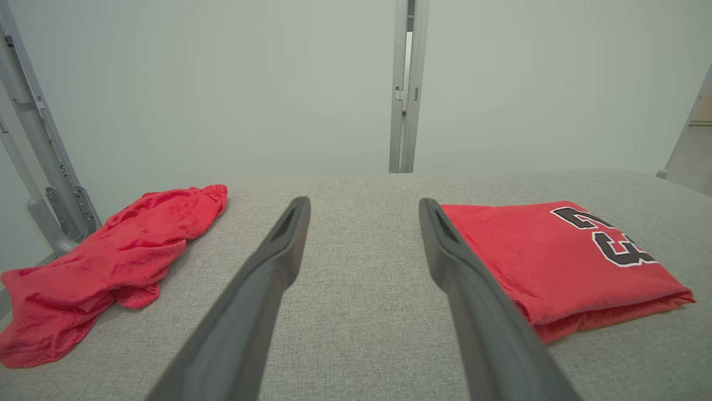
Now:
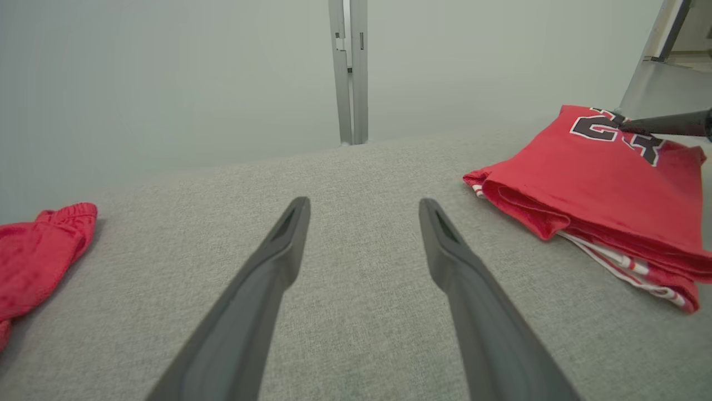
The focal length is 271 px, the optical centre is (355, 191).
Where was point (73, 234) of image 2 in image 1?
[216, 201]
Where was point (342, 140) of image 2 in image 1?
[390, 170]
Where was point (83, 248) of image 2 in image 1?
[221, 211]
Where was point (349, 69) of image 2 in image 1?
[403, 112]
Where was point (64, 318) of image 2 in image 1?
[214, 246]
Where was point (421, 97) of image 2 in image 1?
[463, 141]
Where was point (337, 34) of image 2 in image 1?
[397, 88]
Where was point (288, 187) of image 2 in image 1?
[351, 193]
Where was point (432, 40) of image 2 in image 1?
[476, 96]
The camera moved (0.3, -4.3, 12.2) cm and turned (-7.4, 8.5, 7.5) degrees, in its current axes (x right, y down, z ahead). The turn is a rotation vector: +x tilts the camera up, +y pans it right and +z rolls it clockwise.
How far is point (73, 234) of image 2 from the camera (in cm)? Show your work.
Same point in image 1: (216, 201)
Lens distortion: too large to triangulate
Depth: about 23.9 cm
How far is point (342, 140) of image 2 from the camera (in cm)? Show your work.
Same point in image 1: (390, 170)
Lens distortion: small
With the camera's turn undone = (390, 170) rotated by (7.4, -8.5, -7.5) degrees = (345, 133)
Parallax in y = 133 - 140 = -7 px, too small to triangulate
Depth: about 74.3 cm
